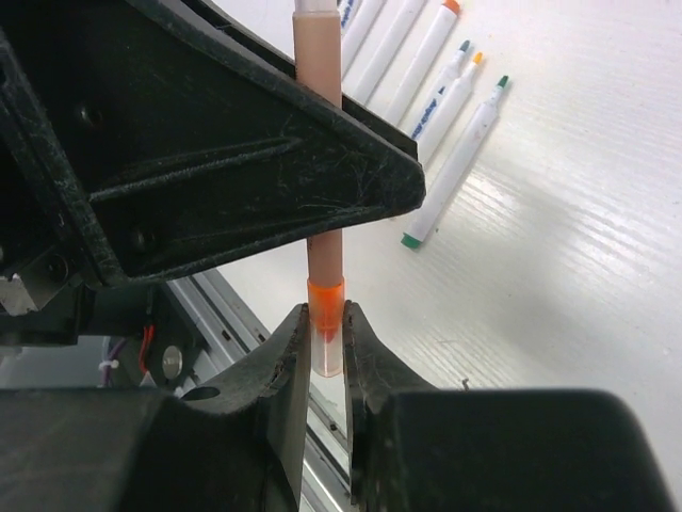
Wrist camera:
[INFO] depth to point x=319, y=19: 9.8cm
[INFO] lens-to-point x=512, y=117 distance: 23.6cm
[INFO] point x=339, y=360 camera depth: 15.9cm
